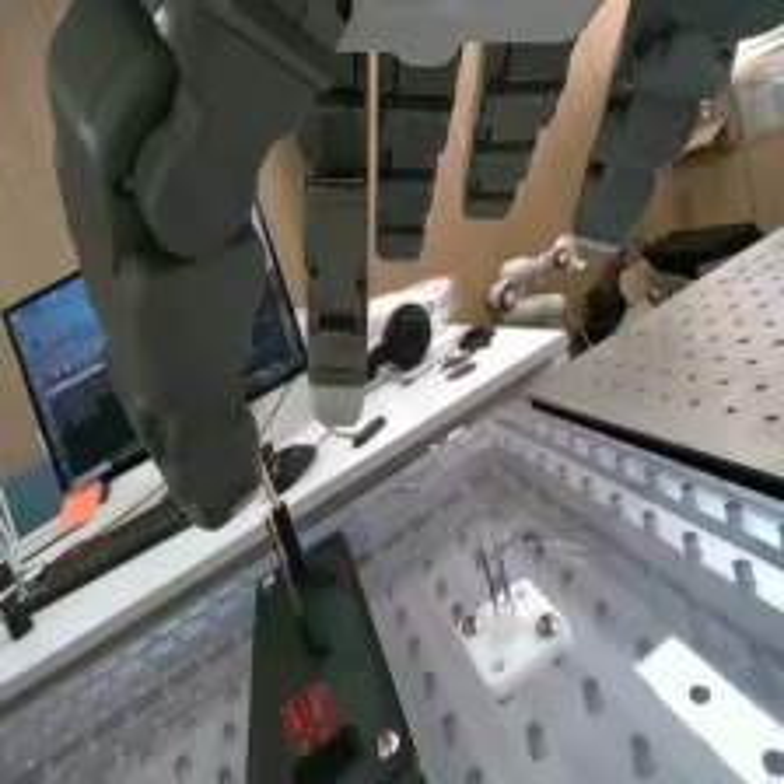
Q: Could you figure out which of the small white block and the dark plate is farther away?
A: I think the dark plate.
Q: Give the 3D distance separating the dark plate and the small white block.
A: About 9.7 centimeters apart.
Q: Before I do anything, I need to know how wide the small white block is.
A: The small white block: about 3.9 centimeters.
